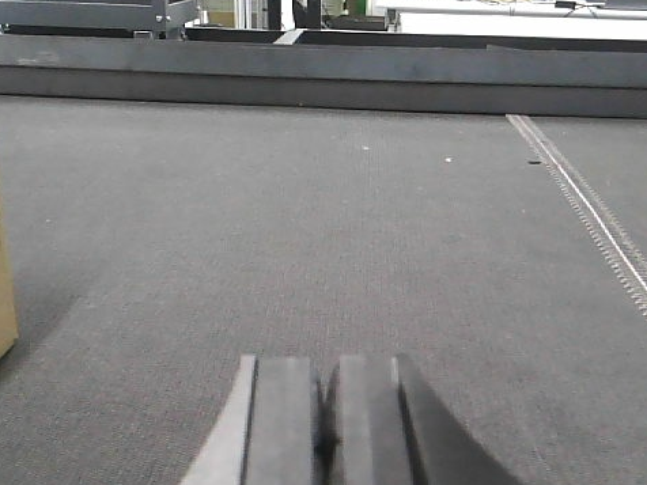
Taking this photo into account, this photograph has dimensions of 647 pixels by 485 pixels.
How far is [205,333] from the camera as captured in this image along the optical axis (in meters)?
0.39

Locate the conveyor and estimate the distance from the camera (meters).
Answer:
[332, 227], 0.538 meters

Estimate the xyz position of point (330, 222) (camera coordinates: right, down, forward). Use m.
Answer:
(0.006, -0.017, 0.547)

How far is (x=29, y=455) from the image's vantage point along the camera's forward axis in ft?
0.98

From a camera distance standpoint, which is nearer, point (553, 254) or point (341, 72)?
point (553, 254)

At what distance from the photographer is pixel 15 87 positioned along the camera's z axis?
929 millimetres

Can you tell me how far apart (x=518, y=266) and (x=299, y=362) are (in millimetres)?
402

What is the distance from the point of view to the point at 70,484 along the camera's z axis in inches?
11.21

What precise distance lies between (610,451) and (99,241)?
0.36 metres

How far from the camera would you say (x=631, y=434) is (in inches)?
12.71

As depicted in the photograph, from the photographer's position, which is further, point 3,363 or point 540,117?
point 540,117

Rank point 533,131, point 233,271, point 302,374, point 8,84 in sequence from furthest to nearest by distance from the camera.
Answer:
point 8,84
point 533,131
point 233,271
point 302,374

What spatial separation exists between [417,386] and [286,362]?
0.02 metres

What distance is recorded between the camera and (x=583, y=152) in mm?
741

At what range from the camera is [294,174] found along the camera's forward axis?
0.65 metres

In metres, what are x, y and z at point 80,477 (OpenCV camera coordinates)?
(-0.102, 0.099, 0.288)

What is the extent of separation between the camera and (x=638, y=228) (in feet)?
1.81

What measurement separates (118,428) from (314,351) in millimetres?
112
